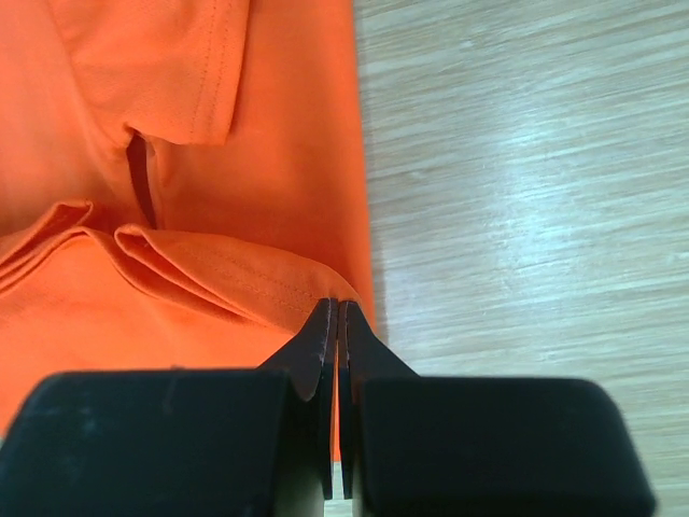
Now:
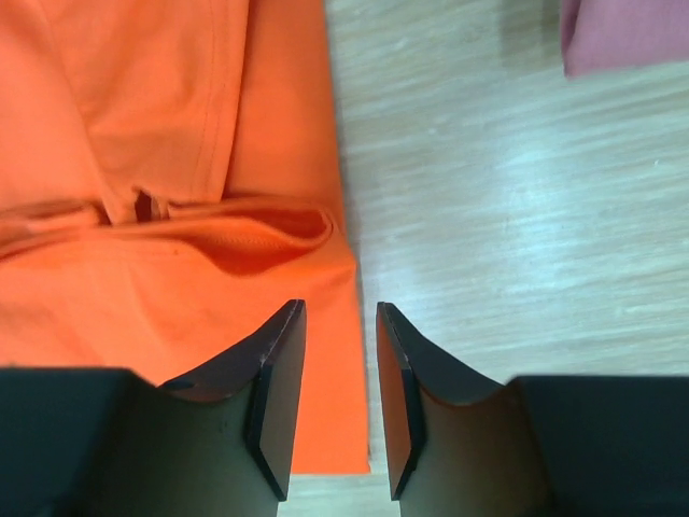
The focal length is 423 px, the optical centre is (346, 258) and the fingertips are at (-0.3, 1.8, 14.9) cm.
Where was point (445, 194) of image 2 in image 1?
[481, 120]
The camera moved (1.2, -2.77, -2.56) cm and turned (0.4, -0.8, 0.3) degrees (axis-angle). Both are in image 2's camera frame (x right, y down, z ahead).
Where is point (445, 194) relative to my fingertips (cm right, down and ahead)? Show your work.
Match in image 1: (481, 120)
Lens distortion: small
Without the rotation = (481, 120) rotated by (-0.4, 0.8, -0.3) degrees = (487, 122)
Parallax in y = 122 − 194 = -72 px
Pixels from centre = 122 − 258 = -136 px
Depth = (focal length × move down − pixels from centre × move ahead) / parallax = (423 × (-2.77) − (-136) × (-2.56)) / (-72) = (-1171.71 − 348.16) / (-72) = -1519.87 / (-72) = 21.1 cm
Right of the camera = (x − centre x) × depth / focal length = (445 − 346) × 21.1 / 423 = 4.9 cm
Down from the camera = (y − centre y) × depth / focal length = (194 − 258) × 21.1 / 423 = -3.2 cm
Offset = (right, down, depth) − fingertips = (4.9, -3.2, 21.1) − (-0.3, 1.8, 14.9) = (5.2, -5.0, 6.2) cm
If I closed now, would that point be between the fingertips? no
